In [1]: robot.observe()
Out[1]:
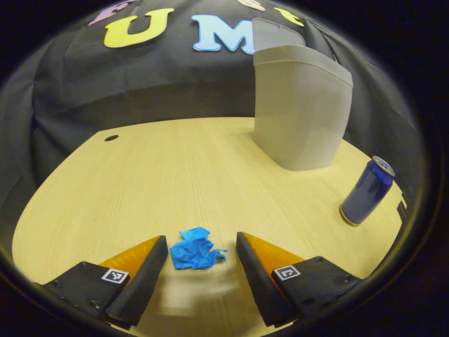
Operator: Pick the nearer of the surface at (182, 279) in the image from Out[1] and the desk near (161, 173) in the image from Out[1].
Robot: The nearer to the camera, of the surface at (182, 279) in the image from Out[1] and the desk near (161, 173) in the image from Out[1], is the surface at (182, 279) in the image from Out[1].
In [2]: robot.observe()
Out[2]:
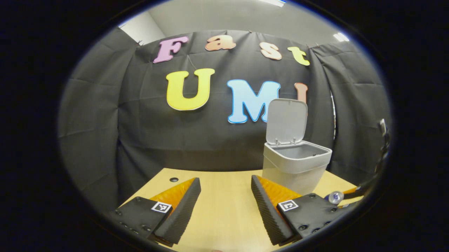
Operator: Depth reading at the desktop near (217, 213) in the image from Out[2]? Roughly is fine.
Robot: The camera is separated from the desktop near (217, 213) in the image from Out[2] by 0.33 m.
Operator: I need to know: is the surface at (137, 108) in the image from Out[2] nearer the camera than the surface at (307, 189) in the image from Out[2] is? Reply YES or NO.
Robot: NO
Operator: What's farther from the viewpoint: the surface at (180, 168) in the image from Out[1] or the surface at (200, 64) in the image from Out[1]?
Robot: Comparing the surface at (180, 168) in the image from Out[1] with the surface at (200, 64) in the image from Out[1], the object at greater depth is the surface at (200, 64) in the image from Out[1].
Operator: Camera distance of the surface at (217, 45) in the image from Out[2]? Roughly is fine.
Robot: The surface at (217, 45) in the image from Out[2] lies at roughly 0.66 m from the camera.
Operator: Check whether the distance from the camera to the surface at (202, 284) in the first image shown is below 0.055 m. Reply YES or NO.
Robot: NO
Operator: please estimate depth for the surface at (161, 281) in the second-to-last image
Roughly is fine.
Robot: The distance between the lens and the surface at (161, 281) in the second-to-last image is 0.10 m.
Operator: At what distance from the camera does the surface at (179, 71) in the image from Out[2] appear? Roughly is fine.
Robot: The distance between the lens and the surface at (179, 71) in the image from Out[2] is 0.66 m.
